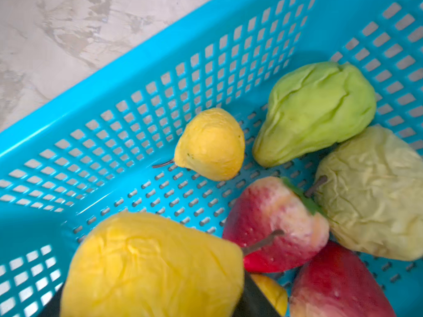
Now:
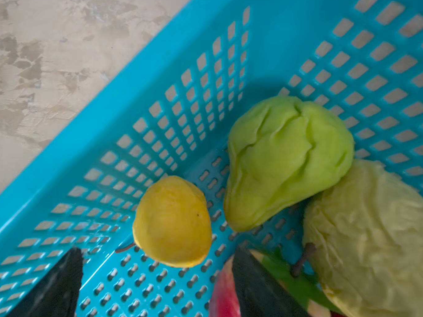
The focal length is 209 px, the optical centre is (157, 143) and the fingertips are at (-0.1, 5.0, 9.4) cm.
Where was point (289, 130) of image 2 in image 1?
[330, 80]
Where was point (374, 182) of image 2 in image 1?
[385, 137]
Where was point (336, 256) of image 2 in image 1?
[343, 185]
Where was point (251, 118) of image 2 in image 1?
[298, 71]
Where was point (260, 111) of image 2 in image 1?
[307, 67]
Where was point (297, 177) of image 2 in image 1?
[328, 118]
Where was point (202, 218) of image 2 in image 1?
[241, 141]
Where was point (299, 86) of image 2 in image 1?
[339, 61]
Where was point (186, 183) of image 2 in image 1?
[230, 115]
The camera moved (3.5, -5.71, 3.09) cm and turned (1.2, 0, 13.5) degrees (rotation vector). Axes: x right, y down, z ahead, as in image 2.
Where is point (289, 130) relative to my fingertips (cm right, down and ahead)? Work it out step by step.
In image 1: (330, 80)
Lens distortion: small
Corrected for the turn = (330, 80) rotated by (-1.2, 0, -13.5) degrees = (310, 46)
Disparity in y = 46 - 130 = -84 px
Pixels from centre = 46 - 143 = -97 px
Depth = (focal length * move down - pixels from centre * move ahead) / disparity = (209 * (-5.71) - (-97) * 3.09) / (-84) = (-1193.39 - (-299.73)) / (-84) = -893.66 / (-84) = 10.6 cm
Right of the camera = (x - centre x) * depth / focal length = (289 - 157) * 10.6 / 209 = 6.7 cm
Down from the camera = (y - centre y) * depth / focal length = (130 - 143) * 10.6 / 209 = -0.7 cm
Offset = (right, down, depth) - fingertips = (6.7, -0.7, 10.6) - (-0.1, 5.0, 9.4) = (6.8, -5.7, 1.2) cm
Between the fingers? no
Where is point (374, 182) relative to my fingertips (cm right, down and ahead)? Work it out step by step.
In image 1: (385, 137)
Lens distortion: small
Corrected for the turn = (385, 137) rotated by (-1.2, 0, -13.5) degrees = (377, 88)
Disparity in y = 88 - 182 = -94 px
Pixels from centre = 88 - 143 = -55 px
Depth = (focal length * move down - pixels from centre * move ahead) / disparity = (209 * (-5.71) - (-55) * 3.09) / (-94) = (-1193.39 - (-169.95)) / (-94) = -1023.44 / (-94) = 10.9 cm
Right of the camera = (x - centre x) * depth / focal length = (374 - 157) * 10.9 / 209 = 11.3 cm
Down from the camera = (y - centre y) * depth / focal length = (182 - 143) * 10.9 / 209 = 2.0 cm
Offset = (right, down, depth) - fingertips = (11.3, 2.0, 10.9) - (-0.1, 5.0, 9.4) = (11.4, -3.0, 1.5) cm
Between the fingers? no
